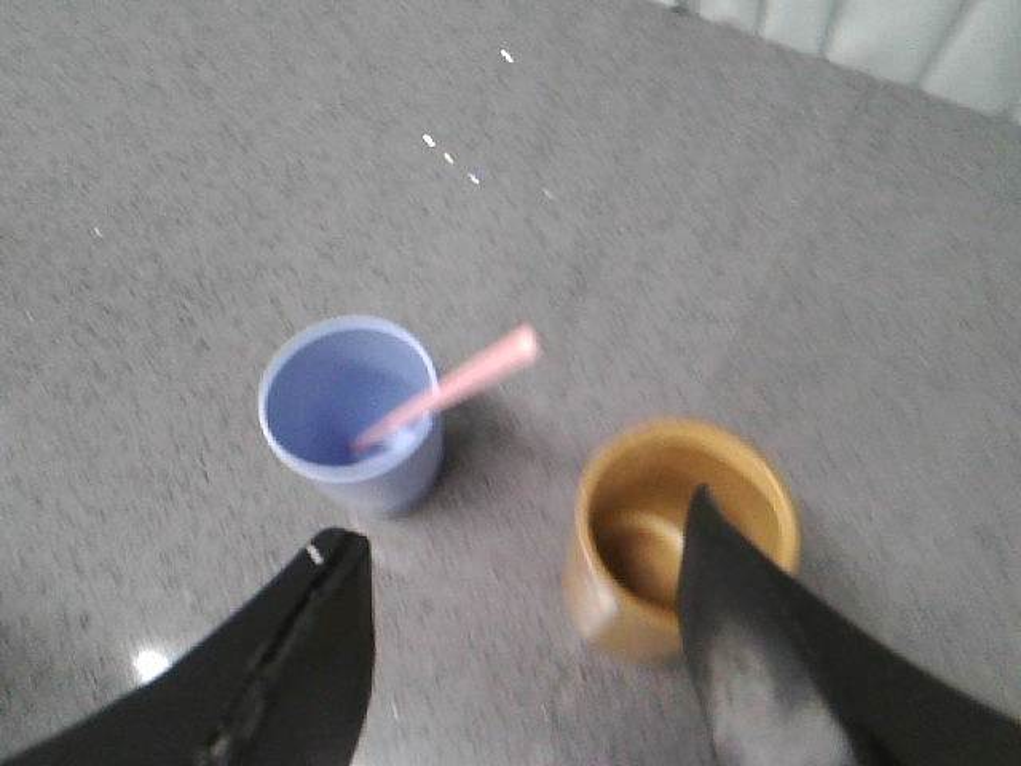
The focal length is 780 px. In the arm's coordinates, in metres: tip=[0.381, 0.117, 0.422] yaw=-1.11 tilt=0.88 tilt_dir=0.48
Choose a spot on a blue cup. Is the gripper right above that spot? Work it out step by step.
Blue cup: pixel (345, 371)
Spot straight below the gripper: (540, 743)
Error right in the picture ≈ -0.090 m
Error up in the picture ≈ 0.160 m
Picture right, in the arm's axes = (cos(yaw), sin(yaw)) = (cos(-1.11), sin(-1.11)) = (0.445, -0.896)
Picture up, in the arm's axes = (-sin(yaw), cos(yaw)) = (0.896, 0.445)
Move = error right * picture right + error up * picture up = -0.090 * (0.445, -0.896) + 0.160 * (0.896, 0.445) = (0.103, 0.152) m
New position = tip + move = (0.381, 0.117) + (0.103, 0.152) = (0.484, 0.269) m
Distance to move = sqrt(0.103^2 + 0.152^2) = 0.184 m
Lined up (within 0.02 m)? 0.184 >= 0.02, so no
